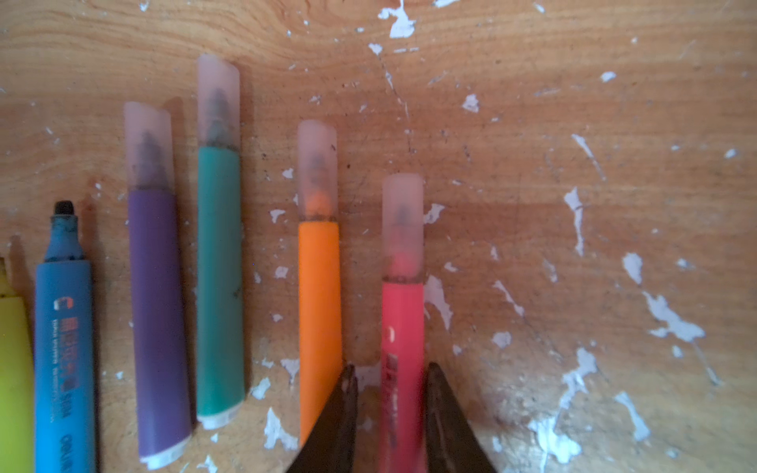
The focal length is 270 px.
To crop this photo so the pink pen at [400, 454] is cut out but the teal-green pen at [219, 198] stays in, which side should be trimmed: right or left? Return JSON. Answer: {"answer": "right"}
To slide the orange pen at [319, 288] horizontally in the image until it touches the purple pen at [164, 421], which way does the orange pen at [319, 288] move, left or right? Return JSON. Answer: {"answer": "left"}
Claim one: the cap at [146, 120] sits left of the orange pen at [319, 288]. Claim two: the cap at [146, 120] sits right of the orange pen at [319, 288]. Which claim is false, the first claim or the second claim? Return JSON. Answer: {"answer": "the second claim"}
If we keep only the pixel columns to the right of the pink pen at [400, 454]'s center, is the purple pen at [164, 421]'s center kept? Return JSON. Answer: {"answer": "no"}
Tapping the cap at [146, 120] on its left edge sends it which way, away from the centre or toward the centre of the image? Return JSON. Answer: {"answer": "toward the centre"}
